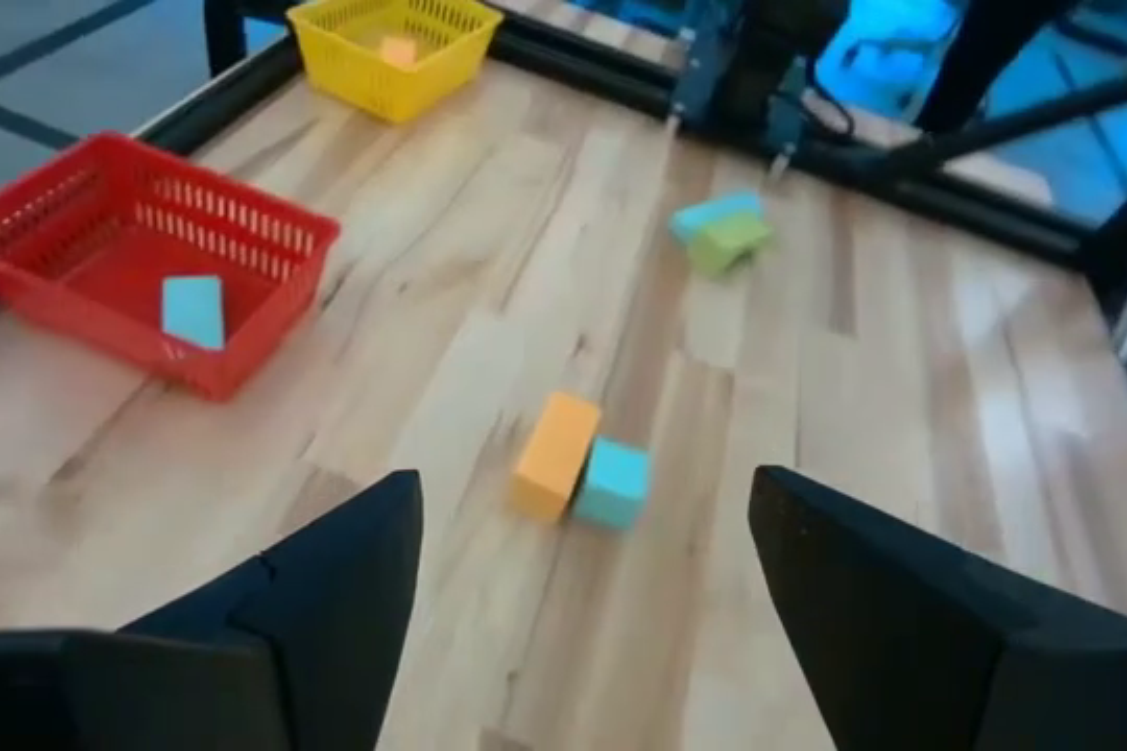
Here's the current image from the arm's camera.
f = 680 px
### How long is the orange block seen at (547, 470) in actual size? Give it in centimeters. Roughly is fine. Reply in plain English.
Around 7 centimetres long.

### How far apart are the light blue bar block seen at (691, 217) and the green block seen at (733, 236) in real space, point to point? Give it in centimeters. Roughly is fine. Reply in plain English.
Around 4 centimetres.

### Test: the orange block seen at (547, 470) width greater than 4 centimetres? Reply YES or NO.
NO.

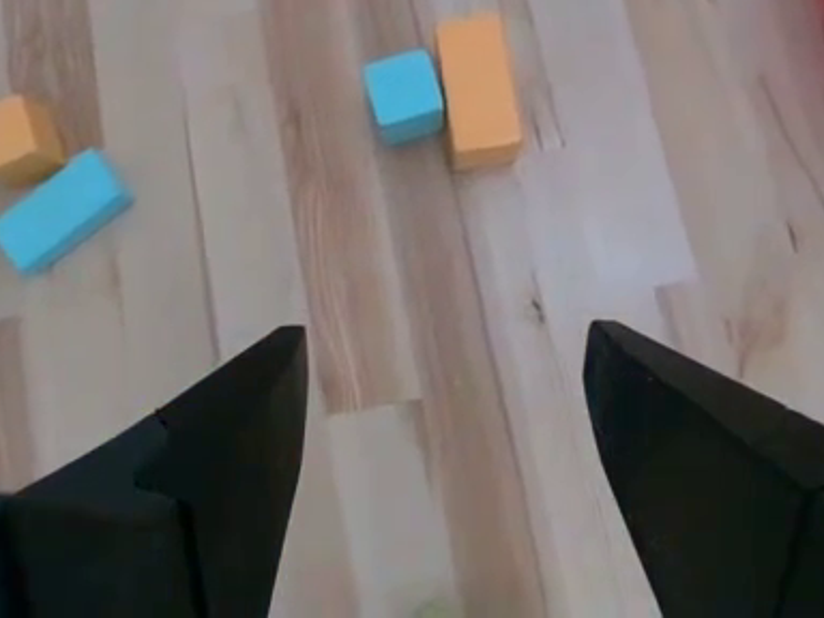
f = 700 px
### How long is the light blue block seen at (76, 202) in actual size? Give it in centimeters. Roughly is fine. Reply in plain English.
Around 6 centimetres long.

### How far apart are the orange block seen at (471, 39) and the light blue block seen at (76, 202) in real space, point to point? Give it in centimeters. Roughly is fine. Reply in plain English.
Around 20 centimetres.

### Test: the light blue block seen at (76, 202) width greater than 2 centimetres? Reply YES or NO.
YES.

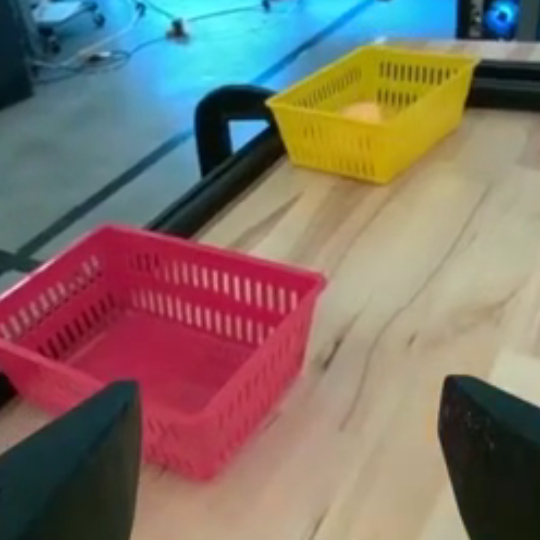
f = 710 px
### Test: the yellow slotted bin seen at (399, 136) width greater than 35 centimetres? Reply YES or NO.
NO.

